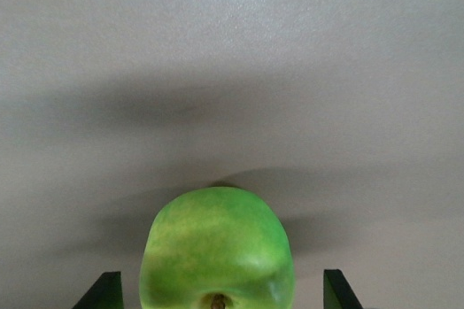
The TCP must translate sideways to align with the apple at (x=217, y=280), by 0.2 cm left.
